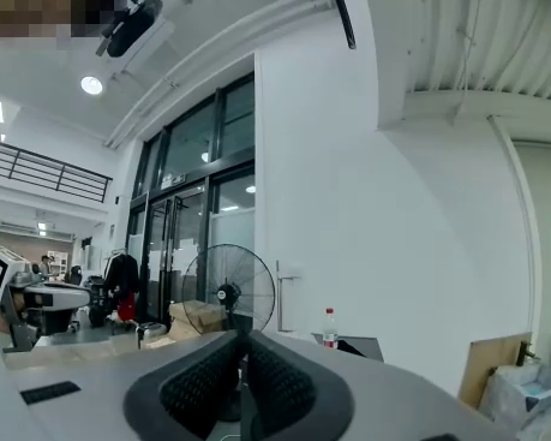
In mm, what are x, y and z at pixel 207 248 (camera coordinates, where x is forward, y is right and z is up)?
(2261, -899, -355)

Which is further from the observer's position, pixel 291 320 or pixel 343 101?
pixel 343 101

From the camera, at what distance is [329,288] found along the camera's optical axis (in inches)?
50.83

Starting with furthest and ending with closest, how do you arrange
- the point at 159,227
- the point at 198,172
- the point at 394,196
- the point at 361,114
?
the point at 159,227 > the point at 198,172 > the point at 361,114 > the point at 394,196

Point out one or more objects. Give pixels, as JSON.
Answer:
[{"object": "fan", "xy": [229, 288]}]

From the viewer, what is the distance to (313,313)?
1284 millimetres

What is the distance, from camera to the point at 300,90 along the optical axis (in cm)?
181.9

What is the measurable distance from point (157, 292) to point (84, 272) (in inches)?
112.50

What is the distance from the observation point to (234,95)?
2970mm

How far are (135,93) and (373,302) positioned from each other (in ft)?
18.211

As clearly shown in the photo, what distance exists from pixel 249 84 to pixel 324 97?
1.889 metres

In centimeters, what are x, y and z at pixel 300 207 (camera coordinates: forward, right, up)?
(153.5, 20.9, 11.1)

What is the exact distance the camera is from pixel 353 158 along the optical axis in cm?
144.6

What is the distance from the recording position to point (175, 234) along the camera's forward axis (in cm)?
262.9

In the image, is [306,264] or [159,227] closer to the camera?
[306,264]

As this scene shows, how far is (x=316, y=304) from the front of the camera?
1298 millimetres

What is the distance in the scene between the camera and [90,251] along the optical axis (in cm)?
333.5

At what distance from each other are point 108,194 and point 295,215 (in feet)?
18.323
